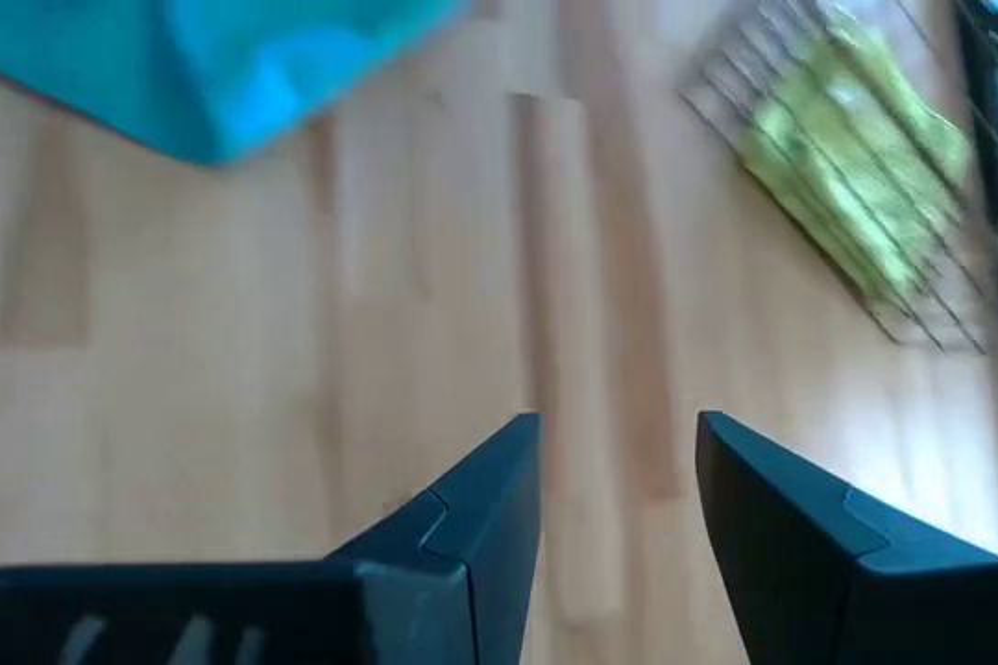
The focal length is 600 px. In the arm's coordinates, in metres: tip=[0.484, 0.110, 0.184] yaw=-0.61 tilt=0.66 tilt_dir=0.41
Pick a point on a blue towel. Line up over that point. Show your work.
Blue towel: pixel (196, 72)
Where the gripper would land: (439, 443)
Error right in the image ≈ -0.111 m
Error up in the image ≈ 0.148 m
Image right, in the arm's axes = (cos(yaw), sin(yaw)) = (cos(-0.61), sin(-0.61)) = (0.820, -0.573)
Image up, in the arm's axes = (-sin(yaw), cos(yaw)) = (0.573, 0.820)
Move = error right × image right + error up × image up = -0.111 × (0.820, -0.573) + 0.148 × (0.573, 0.820) = (-0.006, 0.185) m
New position = tip + move = (0.484, 0.110) + (-0.006, 0.185) = (0.478, 0.295) m
Distance to move = √((-0.006)² + 0.185²) = 0.185 m
Lined up before the move (within 0.02 m)? 0.185 ≥ 0.02, so no
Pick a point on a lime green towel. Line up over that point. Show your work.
Lime green towel: pixel (815, 167)
Where the gripper would land: (439, 443)
Error right in the image ≈ 0.226 m
Error up in the image ≈ 0.175 m
Image right, in the arm's axes = (cos(yaw), sin(yaw)) = (cos(-0.61), sin(-0.61)) = (0.820, -0.573)
Image up, in the arm's axes = (-sin(yaw), cos(yaw)) = (0.573, 0.820)
Move = error right × image right + error up × image up = 0.226 × (0.820, -0.573) + 0.175 × (0.573, 0.820) = (0.286, 0.014) m
New position = tip + move = (0.484, 0.110) + (0.286, 0.014) = (0.770, 0.124) m
Distance to move = √(0.286² + 0.014²) = 0.286 m
Lined up before the move (within 0.02 m)? 0.286 ≥ 0.02, so no
